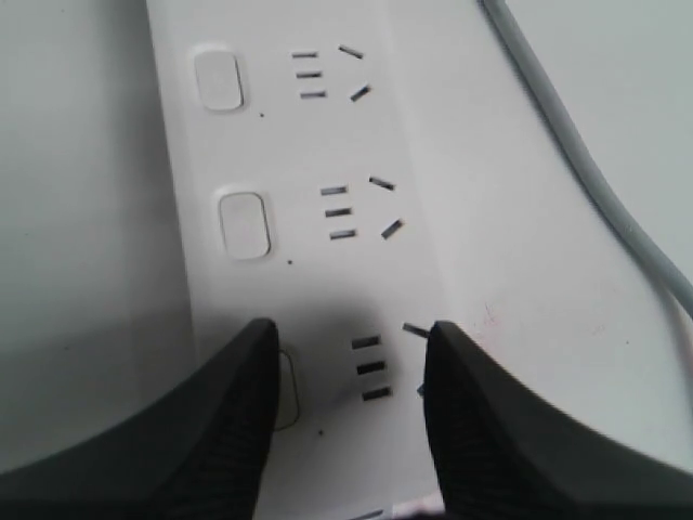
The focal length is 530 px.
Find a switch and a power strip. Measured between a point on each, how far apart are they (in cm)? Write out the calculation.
Switch: pixel (287, 393), depth ≈ 13.0 cm
Power strip: pixel (326, 272), depth ≈ 14.0 cm
Offset in the image plane ≈ 3.0 cm
Depth offset = 14.0 − 13.0 = 1.0 cm
Total distance = √(offset in the image plane² + depth offset²) = √(3.0² + 1.0²) = 3.2 cm
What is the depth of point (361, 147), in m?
0.151
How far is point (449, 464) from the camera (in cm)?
9.9
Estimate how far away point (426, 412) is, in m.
0.117
